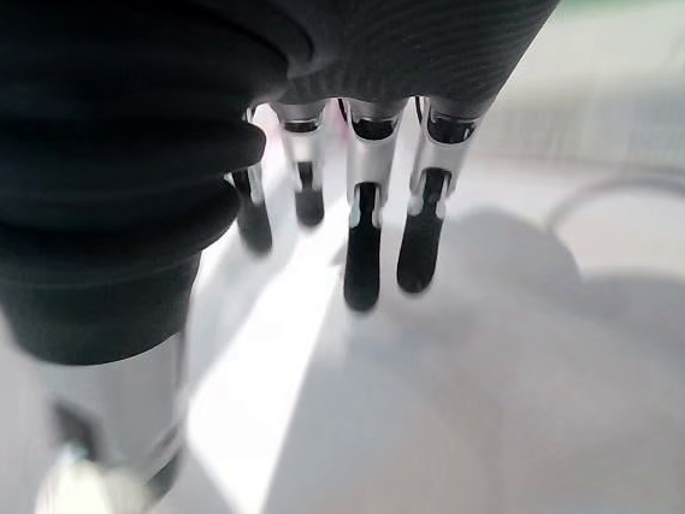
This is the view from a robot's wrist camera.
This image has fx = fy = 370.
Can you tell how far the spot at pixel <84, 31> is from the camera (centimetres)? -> around 3.8 cm
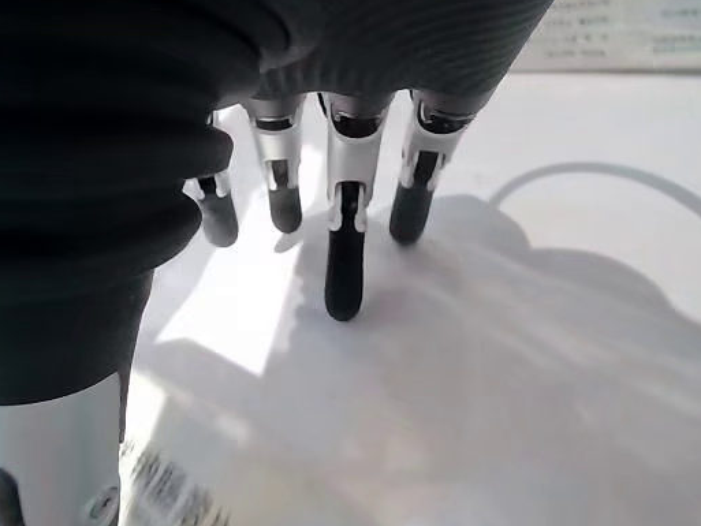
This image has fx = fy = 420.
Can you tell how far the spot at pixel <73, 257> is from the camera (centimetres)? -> around 4.8 cm
